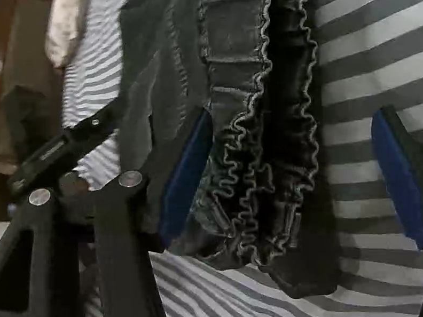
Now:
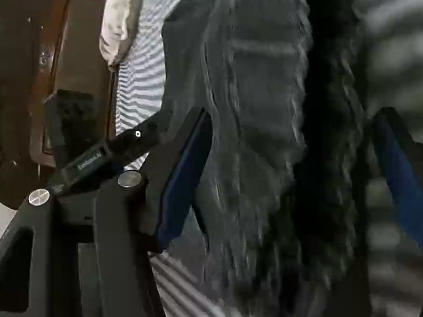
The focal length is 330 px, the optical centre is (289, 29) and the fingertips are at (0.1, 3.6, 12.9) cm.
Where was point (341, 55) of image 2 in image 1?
[298, 3]
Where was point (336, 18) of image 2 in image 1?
out of view
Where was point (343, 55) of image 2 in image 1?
[300, 7]
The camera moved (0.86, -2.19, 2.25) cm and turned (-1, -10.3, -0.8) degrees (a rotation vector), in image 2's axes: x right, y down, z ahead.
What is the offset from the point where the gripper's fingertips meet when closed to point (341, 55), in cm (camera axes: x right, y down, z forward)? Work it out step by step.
Match in image 1: (298, 3)
Lens distortion: small
Corrected for the turn = (298, 3) rotated by (1, 10.3, 0.8) degrees = (359, -3)
Disparity in y = -3 - 55 = -58 px
Pixels from centre = -3 - 29 = -32 px
Depth = (focal length × move down - pixels from centre × move ahead) / disparity = (330 × (-2.19) - (-32) × 2.25) / (-58) = (-722.7 - (-72)) / (-58) = -650.7 / (-58) = 11.2 cm
Right of the camera = (x - centre x) × depth / focal length = (341 - 289) × 11.2 / 330 = 1.8 cm
Down from the camera = (y - centre y) × depth / focal length = (55 - 29) × 11.2 / 330 = 0.9 cm
Offset = (right, down, depth) - fingertips = (1.8, 0.9, 11.2) - (0.1, 3.6, 12.9) = (1.7, -2.7, -1.7) cm
If I closed now, would that point be between the fingertips? no
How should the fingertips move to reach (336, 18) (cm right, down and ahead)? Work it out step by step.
Match in image 1: out of view, so can't triangulate
Depth by eye ≈ 11.9 cm
Right of the camera = (x - centre x) × depth / focal length = (336 - 289) × 11.9 / 330 = 1.7 cm
Down from the camera = (y - centre y) × depth / focal length = (18 - 29) × 11.9 / 330 = -0.4 cm
Offset = (right, down, depth) - fingertips = (1.7, -0.4, 11.9) - (0.1, 3.6, 12.9) = (1.6, -4.0, -1.0) cm
If I closed now, would that point be between the fingertips? no
